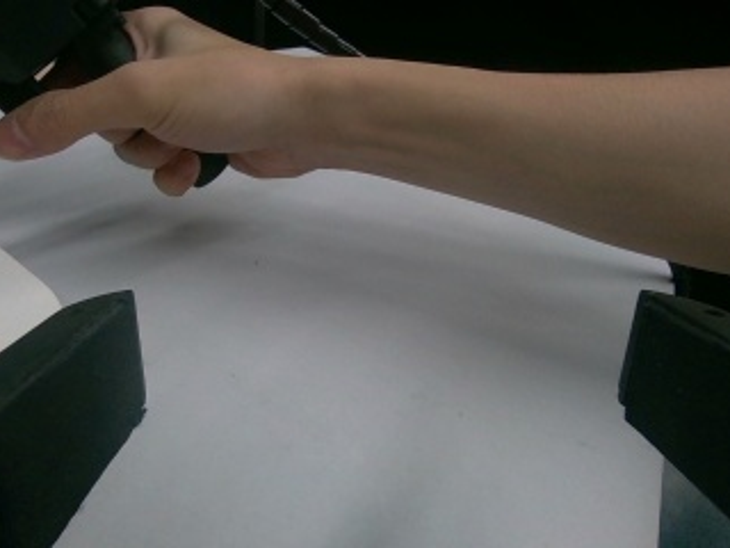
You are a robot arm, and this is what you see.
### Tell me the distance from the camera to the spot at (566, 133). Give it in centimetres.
The estimated depth of the spot at (566, 133) from the camera is 20.3 cm.

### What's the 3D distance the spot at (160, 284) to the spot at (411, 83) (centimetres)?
Measured in 3D, the distance from the spot at (160, 284) to the spot at (411, 83) is 14.8 cm.

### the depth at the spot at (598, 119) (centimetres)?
The spot at (598, 119) has a depth from the camera of 20.2 cm.

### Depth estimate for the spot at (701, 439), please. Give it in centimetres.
The estimated depth of the spot at (701, 439) from the camera is 7.4 cm.

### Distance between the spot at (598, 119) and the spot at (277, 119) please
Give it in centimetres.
The straight-line distance between the spot at (598, 119) and the spot at (277, 119) is 13.0 cm.

